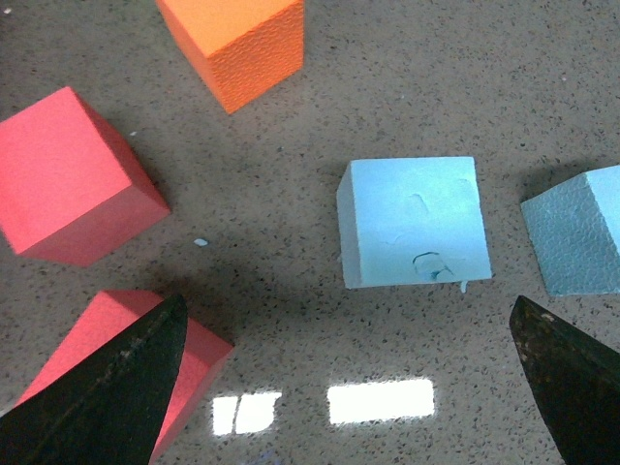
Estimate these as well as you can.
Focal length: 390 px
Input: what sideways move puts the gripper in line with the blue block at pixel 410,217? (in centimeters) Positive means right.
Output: 3.6
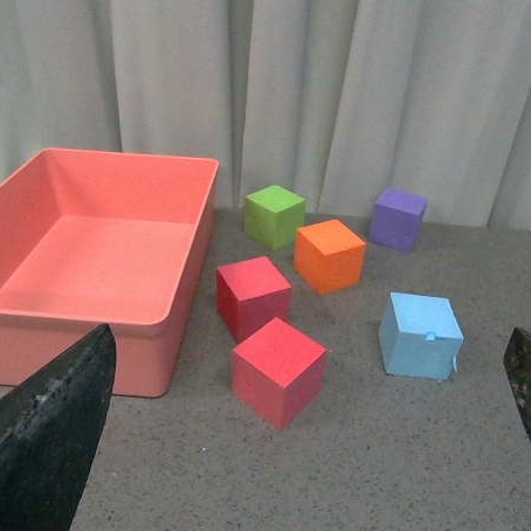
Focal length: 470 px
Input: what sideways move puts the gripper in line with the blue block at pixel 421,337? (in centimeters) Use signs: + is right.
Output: 13.6
